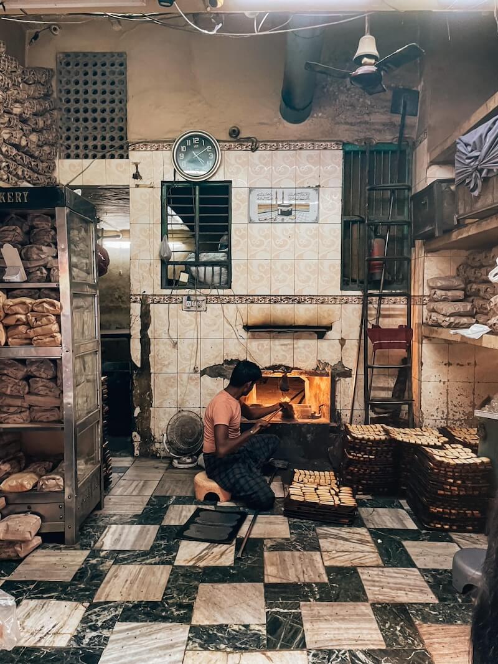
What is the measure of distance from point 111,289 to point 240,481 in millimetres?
7111

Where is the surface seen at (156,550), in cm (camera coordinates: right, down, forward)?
(-73, 172, 355)

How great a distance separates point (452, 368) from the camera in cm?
538

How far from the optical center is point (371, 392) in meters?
5.77

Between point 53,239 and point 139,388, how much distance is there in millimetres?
2583

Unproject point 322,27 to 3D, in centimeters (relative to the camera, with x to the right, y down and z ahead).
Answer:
(72, -300, 444)

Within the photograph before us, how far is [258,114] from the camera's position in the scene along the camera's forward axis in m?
5.64

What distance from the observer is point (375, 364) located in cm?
571

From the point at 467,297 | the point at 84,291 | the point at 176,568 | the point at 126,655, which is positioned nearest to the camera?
the point at 126,655

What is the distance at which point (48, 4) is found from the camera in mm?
3262

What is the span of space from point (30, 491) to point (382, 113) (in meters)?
5.63

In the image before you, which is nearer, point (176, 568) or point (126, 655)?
point (126, 655)

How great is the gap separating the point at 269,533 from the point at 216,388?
90.7 inches

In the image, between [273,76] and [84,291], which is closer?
[84,291]

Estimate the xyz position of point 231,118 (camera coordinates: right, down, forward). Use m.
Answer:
(-0.21, -2.68, 5.66)

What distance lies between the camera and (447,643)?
256 centimetres

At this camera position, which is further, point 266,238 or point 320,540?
point 266,238

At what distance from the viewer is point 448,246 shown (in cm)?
504

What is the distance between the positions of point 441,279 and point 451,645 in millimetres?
3612

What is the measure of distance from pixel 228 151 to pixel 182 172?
632 mm

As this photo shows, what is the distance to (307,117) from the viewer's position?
5.60 m

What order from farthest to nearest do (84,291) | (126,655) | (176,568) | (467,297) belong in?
(467,297) → (84,291) → (176,568) → (126,655)

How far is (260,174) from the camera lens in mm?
5688
